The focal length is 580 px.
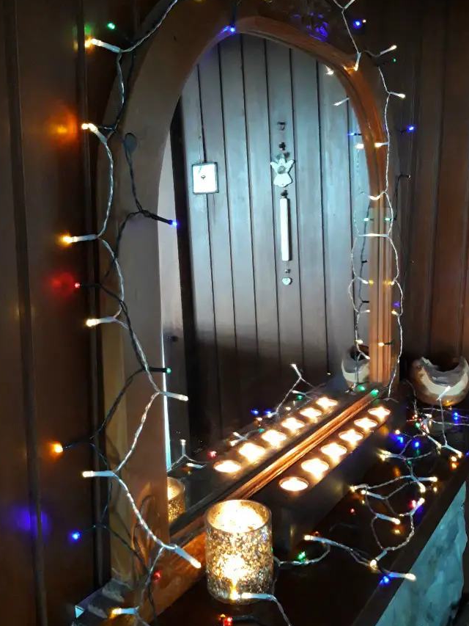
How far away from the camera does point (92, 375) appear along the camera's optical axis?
2.57ft

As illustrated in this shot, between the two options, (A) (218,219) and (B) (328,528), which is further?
(A) (218,219)

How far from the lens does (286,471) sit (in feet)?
3.65

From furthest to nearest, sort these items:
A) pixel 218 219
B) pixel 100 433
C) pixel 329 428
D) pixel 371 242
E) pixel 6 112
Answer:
pixel 218 219 > pixel 371 242 > pixel 329 428 > pixel 100 433 > pixel 6 112

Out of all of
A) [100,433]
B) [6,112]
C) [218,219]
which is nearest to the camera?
[6,112]

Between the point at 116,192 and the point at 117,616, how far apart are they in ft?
1.80

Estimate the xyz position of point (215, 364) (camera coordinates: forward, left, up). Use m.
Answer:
(1.97, 0.07, -0.17)

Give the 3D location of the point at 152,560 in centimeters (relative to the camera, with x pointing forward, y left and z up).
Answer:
(83, 12, -35)

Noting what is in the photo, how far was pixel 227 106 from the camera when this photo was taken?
182cm

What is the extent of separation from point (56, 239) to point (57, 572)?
43 centimetres

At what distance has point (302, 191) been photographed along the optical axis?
1.72 meters

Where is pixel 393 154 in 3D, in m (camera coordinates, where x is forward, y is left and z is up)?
(1.50, -0.41, 0.41)

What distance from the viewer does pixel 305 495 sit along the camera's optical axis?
103cm

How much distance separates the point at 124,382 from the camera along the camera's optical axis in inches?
30.3

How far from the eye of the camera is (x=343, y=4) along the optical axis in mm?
1297

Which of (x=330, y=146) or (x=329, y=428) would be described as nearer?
(x=329, y=428)

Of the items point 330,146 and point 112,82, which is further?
point 330,146

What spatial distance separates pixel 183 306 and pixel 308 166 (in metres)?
0.64

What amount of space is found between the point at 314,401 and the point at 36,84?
3.28 ft

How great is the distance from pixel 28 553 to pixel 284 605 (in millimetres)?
375

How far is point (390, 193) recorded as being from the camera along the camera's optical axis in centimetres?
149

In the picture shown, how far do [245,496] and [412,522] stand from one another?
0.31 metres

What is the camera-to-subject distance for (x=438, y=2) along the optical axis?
64.9 inches
